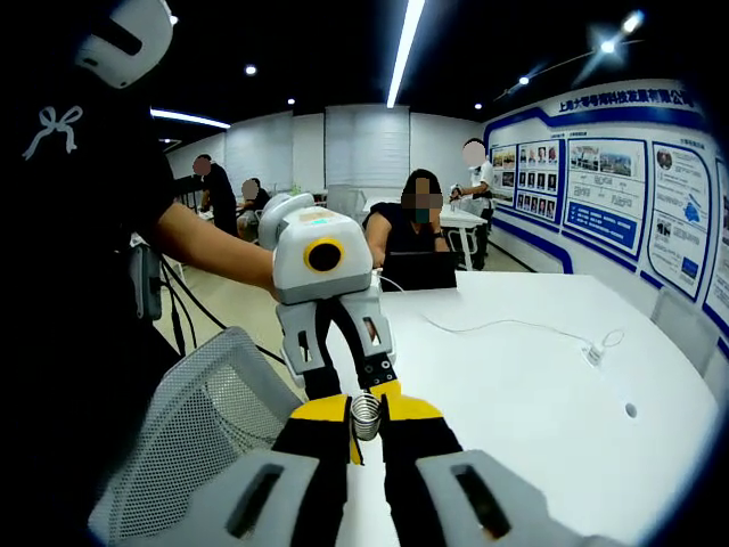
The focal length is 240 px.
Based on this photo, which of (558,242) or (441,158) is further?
(441,158)

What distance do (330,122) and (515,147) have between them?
3374 mm

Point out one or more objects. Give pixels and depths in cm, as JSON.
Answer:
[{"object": "spring", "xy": [366, 416], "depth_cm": 10.4}]

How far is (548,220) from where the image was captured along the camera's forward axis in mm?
2387

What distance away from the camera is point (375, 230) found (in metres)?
1.066

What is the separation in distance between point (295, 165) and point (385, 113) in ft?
6.759

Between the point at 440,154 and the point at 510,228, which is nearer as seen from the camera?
the point at 510,228

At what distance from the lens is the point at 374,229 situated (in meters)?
1.071

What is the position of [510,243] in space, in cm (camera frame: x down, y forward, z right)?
(-64.7, 345.2, 235.5)

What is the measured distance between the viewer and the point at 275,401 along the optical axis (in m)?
0.285

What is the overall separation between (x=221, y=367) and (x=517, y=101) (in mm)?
4311

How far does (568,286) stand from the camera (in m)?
0.692

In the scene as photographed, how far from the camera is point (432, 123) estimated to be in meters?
3.833

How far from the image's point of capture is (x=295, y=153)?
4146mm

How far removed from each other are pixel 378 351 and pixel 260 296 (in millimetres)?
2468

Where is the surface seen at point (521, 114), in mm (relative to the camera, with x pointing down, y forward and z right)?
(-2519, 2390, 2287)

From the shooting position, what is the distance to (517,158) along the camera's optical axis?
110.92 inches
